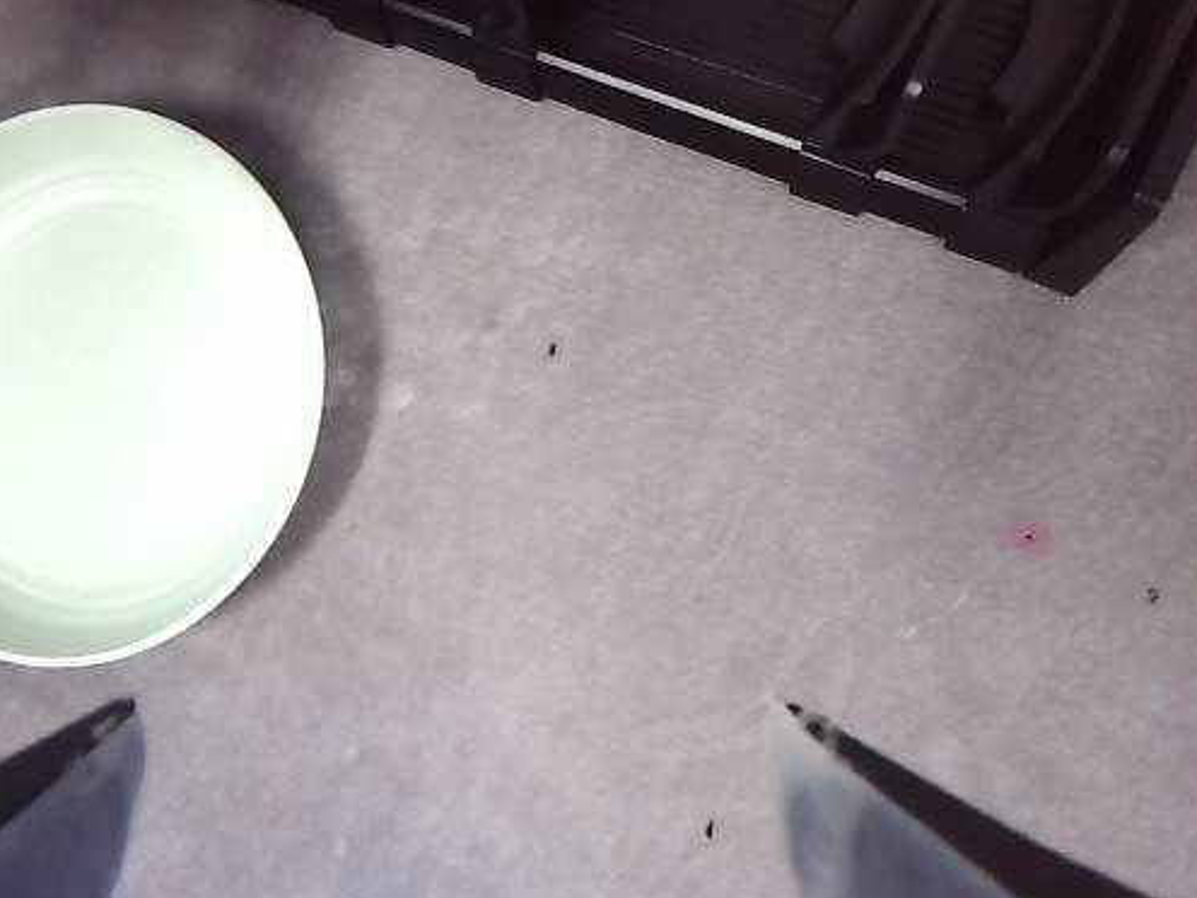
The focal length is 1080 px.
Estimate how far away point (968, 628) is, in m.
0.334
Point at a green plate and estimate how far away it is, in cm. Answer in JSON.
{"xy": [73, 377], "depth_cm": 41.6}
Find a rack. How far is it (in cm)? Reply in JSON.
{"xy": [819, 66], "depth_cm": 34.6}
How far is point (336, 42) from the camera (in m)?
0.397
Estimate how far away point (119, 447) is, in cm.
41.0
